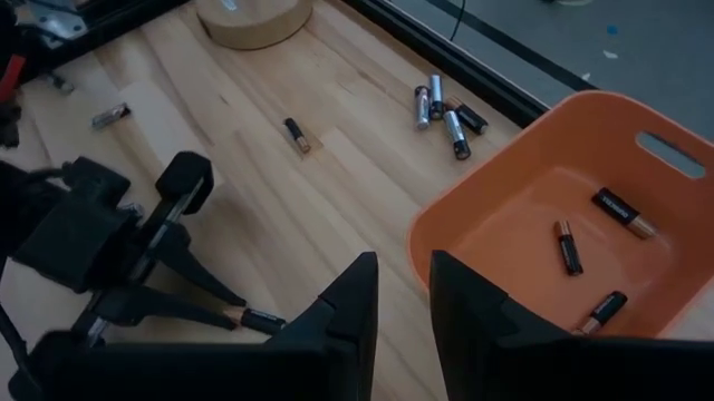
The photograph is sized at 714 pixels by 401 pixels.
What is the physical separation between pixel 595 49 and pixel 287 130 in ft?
5.55

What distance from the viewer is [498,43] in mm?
1610

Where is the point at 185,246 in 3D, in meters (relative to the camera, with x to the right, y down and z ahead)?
(-0.129, 0.034, 0.269)

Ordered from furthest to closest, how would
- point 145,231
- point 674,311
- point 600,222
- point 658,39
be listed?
point 658,39, point 600,222, point 145,231, point 674,311

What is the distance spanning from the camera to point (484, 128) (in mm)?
346

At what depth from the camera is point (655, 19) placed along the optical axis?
5.228 ft

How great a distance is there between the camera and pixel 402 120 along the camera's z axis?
0.37m

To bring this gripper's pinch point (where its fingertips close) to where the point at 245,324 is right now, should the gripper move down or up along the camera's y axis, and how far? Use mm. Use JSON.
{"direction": "down", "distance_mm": 75}

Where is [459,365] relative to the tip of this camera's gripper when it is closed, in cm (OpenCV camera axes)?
(1.1, 1.6, -3.2)

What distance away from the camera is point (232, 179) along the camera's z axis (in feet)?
1.15

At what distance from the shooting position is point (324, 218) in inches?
12.63

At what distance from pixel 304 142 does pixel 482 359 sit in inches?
12.38

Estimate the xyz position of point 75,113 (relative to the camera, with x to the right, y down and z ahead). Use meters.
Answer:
(-0.327, -0.102, 0.414)

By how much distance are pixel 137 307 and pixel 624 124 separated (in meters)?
0.37

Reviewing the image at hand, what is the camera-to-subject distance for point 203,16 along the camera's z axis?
43.0cm

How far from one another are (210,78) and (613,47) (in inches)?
69.19

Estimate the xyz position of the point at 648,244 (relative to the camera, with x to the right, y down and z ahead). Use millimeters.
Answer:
(224, 33, 278)

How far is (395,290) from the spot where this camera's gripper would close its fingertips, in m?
0.18

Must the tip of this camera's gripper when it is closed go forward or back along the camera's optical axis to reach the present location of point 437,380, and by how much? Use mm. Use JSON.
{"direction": "forward", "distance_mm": 142}

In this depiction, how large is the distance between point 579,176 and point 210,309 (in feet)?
1.07

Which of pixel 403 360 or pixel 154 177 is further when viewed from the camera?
pixel 154 177

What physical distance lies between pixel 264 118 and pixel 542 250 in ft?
0.96

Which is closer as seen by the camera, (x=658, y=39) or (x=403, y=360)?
(x=403, y=360)

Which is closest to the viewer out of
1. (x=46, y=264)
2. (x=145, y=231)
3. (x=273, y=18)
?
(x=46, y=264)

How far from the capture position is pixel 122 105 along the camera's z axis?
1.325 ft

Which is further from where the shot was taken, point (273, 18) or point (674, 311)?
point (273, 18)

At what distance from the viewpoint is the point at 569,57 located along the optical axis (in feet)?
5.03
